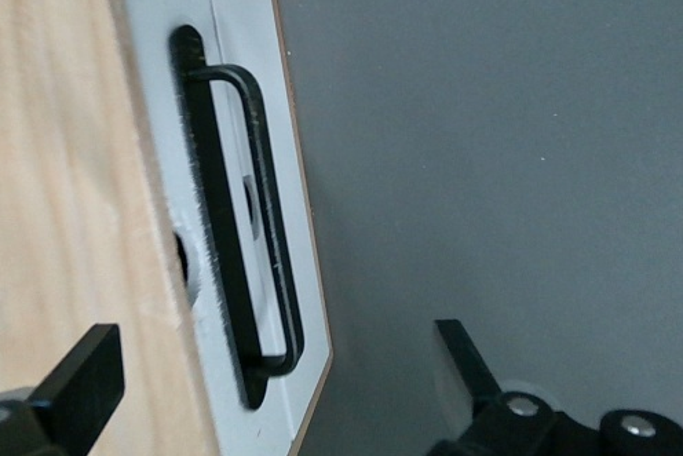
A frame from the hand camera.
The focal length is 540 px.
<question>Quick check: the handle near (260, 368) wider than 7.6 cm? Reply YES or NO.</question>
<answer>NO</answer>
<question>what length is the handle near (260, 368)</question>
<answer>roughly 16.5 cm</answer>
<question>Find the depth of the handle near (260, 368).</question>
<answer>roughly 28.6 cm</answer>
